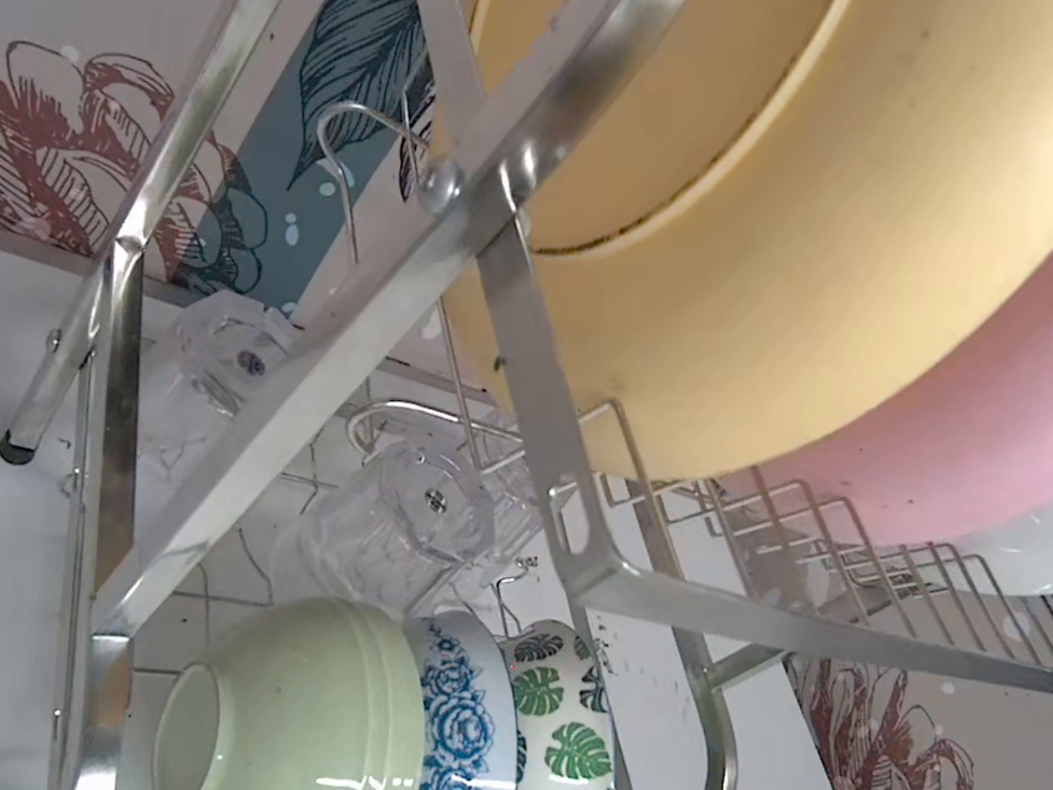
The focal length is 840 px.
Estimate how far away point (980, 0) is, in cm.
12.3
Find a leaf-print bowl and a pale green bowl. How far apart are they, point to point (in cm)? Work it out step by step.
Leaf-print bowl: pixel (555, 671), depth: about 38.7 cm
Pale green bowl: pixel (289, 749), depth: about 28.9 cm
Difference in the image plane: about 9.5 cm
Depth difference = 38.7 - 28.9 = 9.8 cm
Straight-line distance = sqrt(difference in the image plane^2 + depth difference^2) = sqrt(9.5^2 + 9.8^2) = 13.6 cm
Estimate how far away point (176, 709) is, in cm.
31.2
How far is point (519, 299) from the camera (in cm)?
14.9
